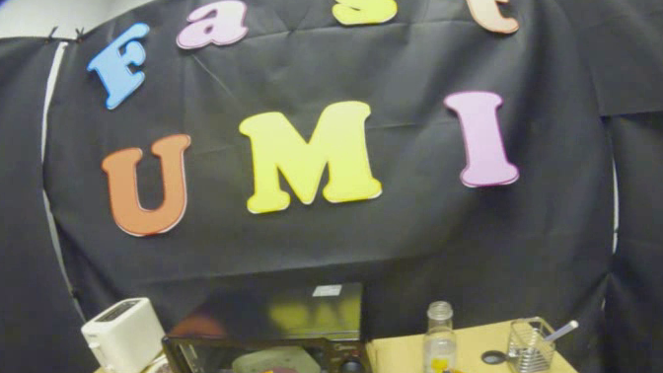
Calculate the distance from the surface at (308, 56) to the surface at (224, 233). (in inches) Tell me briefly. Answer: Measured in 3D, the distance from the surface at (308, 56) to the surface at (224, 233) is 23 in.
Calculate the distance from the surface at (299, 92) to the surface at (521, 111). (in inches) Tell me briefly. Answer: Measured in 3D, the distance from the surface at (299, 92) to the surface at (521, 111) is 24 in.
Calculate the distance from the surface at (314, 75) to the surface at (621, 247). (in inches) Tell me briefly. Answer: Measured in 3D, the distance from the surface at (314, 75) to the surface at (621, 247) is 42 in.
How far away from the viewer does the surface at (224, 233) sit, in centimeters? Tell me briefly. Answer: Looking through the camera, the surface at (224, 233) is about 80 cm away.
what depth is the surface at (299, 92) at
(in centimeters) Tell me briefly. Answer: The estimated depth of the surface at (299, 92) from the camera is 83 cm.
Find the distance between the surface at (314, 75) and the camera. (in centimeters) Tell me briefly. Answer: The surface at (314, 75) lies at roughly 82 cm from the camera.
